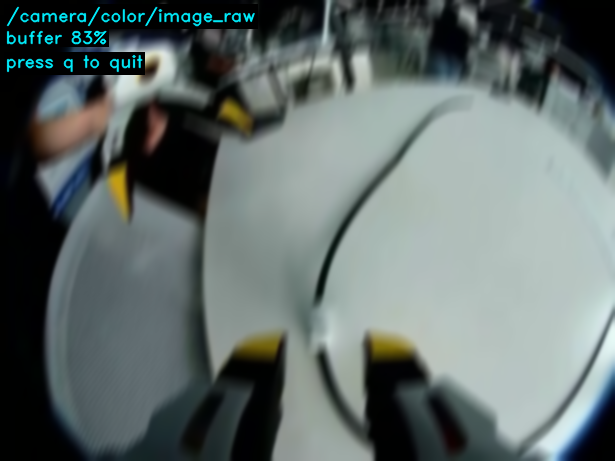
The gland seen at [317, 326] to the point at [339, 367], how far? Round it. 4 centimetres.
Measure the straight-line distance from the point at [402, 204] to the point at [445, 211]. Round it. 5 centimetres.
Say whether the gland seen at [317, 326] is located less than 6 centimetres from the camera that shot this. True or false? False.
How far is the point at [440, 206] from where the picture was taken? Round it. 18 centimetres.
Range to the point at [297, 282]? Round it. 17 centimetres.
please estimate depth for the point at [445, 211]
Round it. 17 centimetres.
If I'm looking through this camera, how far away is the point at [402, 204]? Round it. 19 centimetres.
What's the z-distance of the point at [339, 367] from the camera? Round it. 12 centimetres.
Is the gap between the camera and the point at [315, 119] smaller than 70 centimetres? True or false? True.
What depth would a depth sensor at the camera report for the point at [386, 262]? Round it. 16 centimetres.
